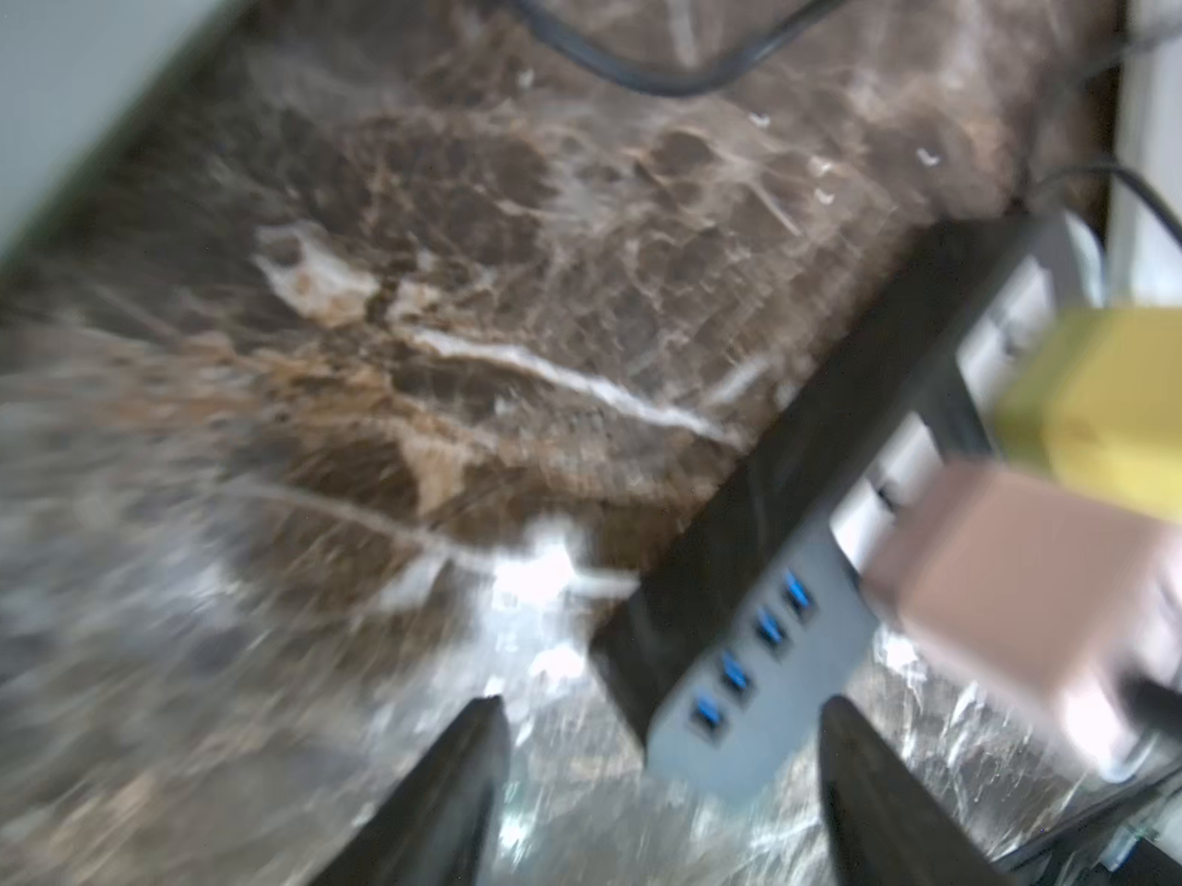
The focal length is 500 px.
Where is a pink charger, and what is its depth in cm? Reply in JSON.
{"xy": [1040, 588], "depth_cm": 9.2}
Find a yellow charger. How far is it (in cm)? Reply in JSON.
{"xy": [1158, 404], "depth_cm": 9.7}
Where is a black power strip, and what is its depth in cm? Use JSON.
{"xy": [734, 641], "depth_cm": 10.7}
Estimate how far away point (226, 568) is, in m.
0.09
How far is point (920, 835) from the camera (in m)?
0.06
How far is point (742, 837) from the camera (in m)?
0.17
